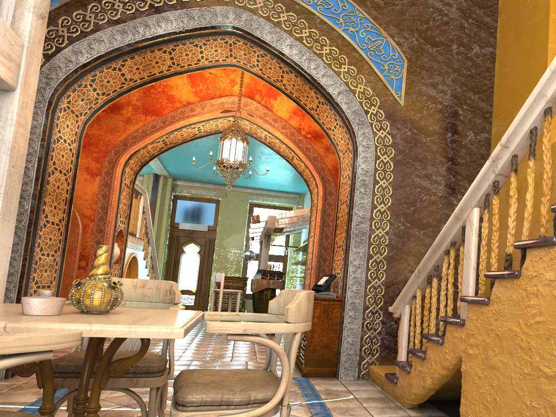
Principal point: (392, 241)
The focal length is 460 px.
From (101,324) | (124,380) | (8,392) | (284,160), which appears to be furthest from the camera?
(284,160)

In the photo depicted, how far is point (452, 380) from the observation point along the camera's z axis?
470cm

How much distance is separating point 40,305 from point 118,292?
315 millimetres

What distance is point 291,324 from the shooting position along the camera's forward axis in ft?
7.74

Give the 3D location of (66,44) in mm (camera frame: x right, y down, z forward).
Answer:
(-3779, -2285, 5355)

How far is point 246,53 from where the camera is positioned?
21.2 feet

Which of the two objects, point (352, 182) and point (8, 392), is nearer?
point (8, 392)

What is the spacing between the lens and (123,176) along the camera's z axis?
8.51 m

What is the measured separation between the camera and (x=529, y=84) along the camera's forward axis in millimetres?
6116

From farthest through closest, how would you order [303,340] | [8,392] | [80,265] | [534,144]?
[80,265]
[303,340]
[8,392]
[534,144]

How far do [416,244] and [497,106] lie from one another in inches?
94.6

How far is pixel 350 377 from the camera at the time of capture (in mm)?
5960

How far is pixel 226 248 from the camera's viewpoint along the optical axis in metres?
16.1

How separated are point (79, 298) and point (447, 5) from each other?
647 centimetres

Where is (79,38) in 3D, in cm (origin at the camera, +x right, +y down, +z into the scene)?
(-366, -237, 540)

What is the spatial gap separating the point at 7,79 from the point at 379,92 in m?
4.22

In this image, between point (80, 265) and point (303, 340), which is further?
point (80, 265)

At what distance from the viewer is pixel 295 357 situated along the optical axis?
2406 millimetres

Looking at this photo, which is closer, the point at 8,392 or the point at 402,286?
the point at 8,392

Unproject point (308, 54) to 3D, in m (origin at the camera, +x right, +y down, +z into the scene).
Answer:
(-1.11, -2.48, 6.10)

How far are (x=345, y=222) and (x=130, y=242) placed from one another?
5.55 m

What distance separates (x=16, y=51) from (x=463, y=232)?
3636 mm

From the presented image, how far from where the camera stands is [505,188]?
253 inches
